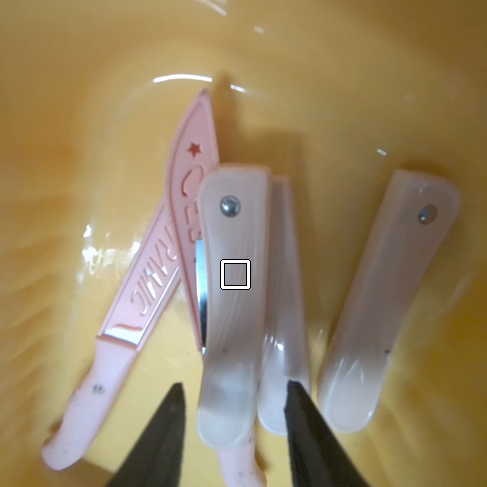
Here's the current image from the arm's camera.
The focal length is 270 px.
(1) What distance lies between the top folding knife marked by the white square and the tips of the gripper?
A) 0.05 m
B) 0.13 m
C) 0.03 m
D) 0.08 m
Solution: A
